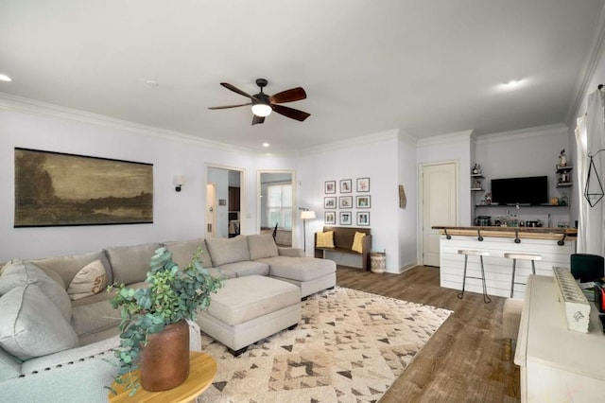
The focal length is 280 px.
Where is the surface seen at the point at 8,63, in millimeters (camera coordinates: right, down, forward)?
(-2968, -1391, 2791)

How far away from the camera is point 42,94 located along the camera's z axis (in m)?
3.51

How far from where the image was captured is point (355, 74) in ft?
9.90

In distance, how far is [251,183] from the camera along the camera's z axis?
6.64m

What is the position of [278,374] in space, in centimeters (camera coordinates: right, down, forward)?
(-19, 135, 215)

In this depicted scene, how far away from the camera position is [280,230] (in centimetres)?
954

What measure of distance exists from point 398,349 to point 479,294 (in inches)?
89.7

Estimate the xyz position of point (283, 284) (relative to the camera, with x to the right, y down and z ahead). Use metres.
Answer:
(-0.21, 0.89, 2.97)

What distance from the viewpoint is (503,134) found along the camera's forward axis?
540 centimetres

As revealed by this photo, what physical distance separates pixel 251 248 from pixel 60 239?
269 cm

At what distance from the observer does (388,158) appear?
5.42 metres

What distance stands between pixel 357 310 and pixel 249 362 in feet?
5.21

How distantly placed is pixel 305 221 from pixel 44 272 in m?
5.08

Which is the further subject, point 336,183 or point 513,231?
point 336,183

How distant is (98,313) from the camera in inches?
87.9

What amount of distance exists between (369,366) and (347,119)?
3.58 m

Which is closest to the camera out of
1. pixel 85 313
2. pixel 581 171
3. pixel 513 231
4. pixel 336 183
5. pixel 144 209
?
pixel 85 313

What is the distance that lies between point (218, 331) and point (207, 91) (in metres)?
2.74

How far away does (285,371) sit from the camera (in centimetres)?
219

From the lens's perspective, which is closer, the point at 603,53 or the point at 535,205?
the point at 603,53

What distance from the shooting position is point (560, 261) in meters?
3.55

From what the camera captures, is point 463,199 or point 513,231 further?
point 463,199

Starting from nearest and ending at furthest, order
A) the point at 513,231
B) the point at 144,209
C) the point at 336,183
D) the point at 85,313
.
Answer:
the point at 85,313 → the point at 513,231 → the point at 144,209 → the point at 336,183
